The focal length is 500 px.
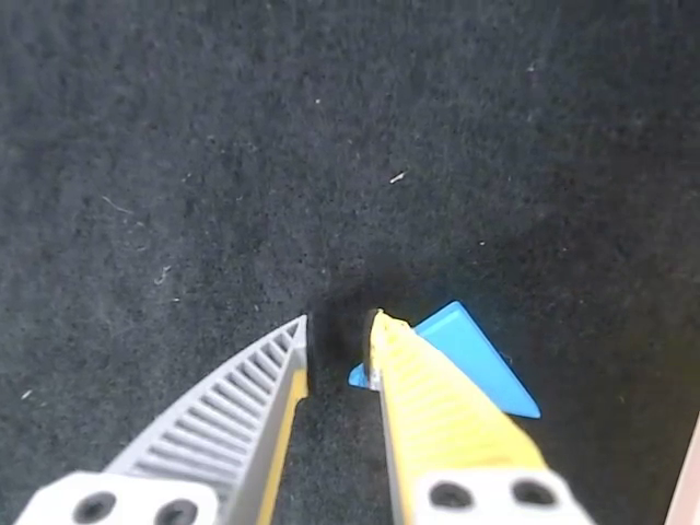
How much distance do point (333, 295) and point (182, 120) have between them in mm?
58

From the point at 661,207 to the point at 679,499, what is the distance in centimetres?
7.9

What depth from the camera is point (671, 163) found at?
0.403 feet

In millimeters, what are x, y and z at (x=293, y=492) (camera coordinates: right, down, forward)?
(-12, 66, 139)

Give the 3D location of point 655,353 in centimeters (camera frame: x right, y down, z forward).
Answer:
(8.3, 2.5, 13.0)

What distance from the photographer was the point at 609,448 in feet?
0.439

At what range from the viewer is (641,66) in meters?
0.120

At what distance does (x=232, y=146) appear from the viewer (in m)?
0.125

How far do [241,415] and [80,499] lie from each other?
0.096 feet

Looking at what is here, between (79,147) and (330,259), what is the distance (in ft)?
0.228

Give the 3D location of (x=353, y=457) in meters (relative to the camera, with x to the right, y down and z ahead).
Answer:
(0.004, 0.055, 0.136)

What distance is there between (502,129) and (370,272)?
0.048m

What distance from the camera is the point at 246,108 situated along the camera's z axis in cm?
12.3

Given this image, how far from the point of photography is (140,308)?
0.132 m

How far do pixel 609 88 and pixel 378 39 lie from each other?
5.7cm

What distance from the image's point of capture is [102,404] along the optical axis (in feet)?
0.448

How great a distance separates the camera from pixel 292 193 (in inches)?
4.96

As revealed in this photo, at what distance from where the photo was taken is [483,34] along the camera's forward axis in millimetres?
120
